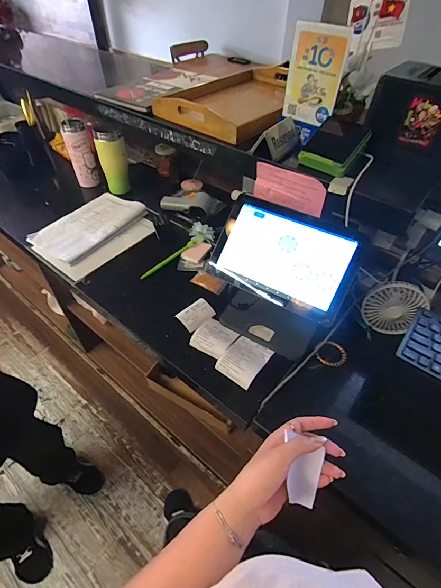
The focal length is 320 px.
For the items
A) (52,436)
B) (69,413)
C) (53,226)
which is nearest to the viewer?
(53,226)

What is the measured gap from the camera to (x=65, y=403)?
1.471 meters

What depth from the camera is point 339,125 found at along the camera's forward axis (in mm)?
652

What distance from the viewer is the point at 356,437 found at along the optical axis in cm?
56.5

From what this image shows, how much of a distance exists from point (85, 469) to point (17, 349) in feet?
2.538

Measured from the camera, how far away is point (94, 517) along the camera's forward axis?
3.860ft

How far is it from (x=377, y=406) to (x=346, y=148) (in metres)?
0.534

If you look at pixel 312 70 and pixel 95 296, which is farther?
pixel 95 296

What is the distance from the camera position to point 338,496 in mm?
510

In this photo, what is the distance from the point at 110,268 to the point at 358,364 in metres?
0.631

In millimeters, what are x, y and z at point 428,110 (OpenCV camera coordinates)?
(316, -279, 479)

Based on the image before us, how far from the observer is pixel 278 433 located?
0.385m

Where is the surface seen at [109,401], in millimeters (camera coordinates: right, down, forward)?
(-514, 497, 1463)

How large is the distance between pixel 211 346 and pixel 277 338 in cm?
14.0

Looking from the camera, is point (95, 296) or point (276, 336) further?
point (95, 296)

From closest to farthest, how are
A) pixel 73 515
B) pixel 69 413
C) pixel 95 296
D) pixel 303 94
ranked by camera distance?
pixel 303 94, pixel 95 296, pixel 73 515, pixel 69 413

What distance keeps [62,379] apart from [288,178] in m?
1.459

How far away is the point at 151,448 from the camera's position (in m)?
1.340

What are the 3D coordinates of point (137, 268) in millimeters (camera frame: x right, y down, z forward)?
(-218, -66, 830)

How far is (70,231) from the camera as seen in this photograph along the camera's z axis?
0.904 metres

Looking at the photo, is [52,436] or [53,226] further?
[52,436]

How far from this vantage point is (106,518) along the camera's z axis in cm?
117.7

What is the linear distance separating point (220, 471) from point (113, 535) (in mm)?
437
